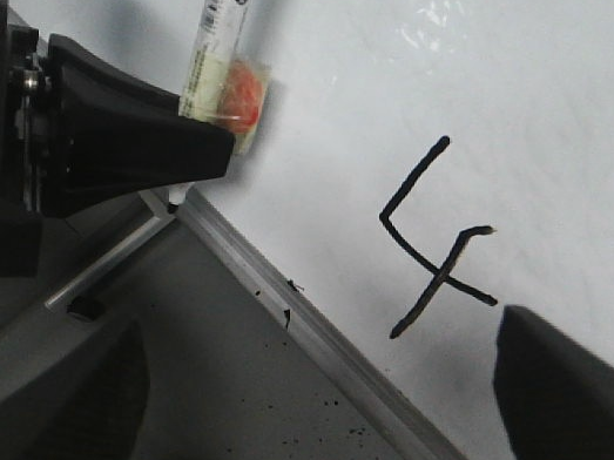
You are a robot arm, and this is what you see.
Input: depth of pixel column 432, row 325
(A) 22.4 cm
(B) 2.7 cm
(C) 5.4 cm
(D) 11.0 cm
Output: A
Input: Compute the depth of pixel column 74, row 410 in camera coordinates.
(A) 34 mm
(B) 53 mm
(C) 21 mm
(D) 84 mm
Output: D
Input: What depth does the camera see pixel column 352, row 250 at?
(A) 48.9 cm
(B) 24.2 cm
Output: B
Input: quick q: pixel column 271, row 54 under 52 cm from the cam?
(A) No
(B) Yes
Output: B
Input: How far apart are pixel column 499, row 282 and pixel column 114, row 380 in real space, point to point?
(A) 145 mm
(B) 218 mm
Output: A
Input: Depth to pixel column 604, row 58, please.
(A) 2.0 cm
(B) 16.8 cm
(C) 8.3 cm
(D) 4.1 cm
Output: B
